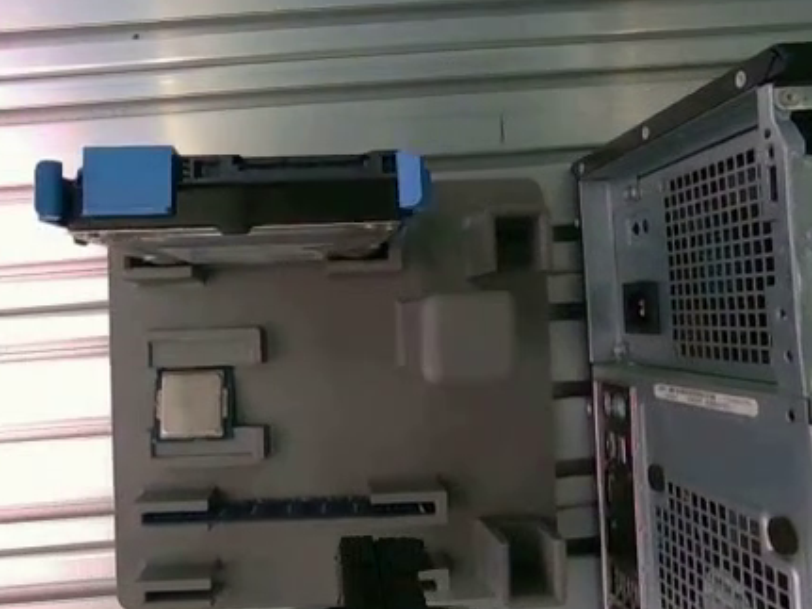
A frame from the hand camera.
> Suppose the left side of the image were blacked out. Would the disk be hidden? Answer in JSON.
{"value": "yes"}
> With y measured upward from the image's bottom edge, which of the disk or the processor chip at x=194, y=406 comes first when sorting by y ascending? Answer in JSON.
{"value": "the processor chip"}
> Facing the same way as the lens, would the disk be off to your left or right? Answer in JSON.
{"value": "left"}
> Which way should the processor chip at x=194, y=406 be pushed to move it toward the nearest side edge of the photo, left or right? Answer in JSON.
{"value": "left"}
